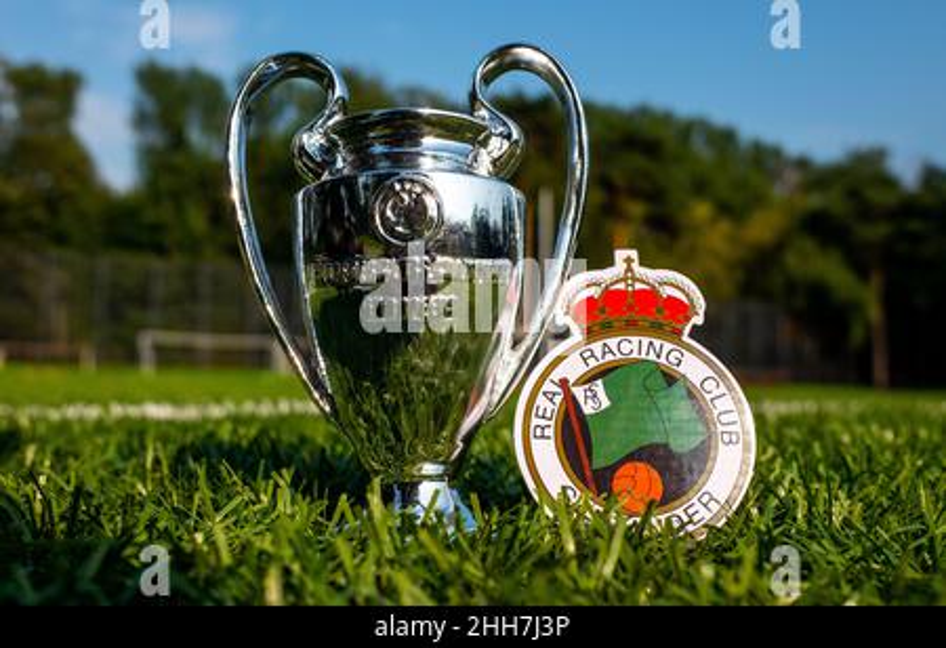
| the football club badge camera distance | 45.9 centimeters |
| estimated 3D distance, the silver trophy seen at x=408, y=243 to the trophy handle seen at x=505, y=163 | 5.5 centimeters |
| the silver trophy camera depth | 44.1 centimeters |
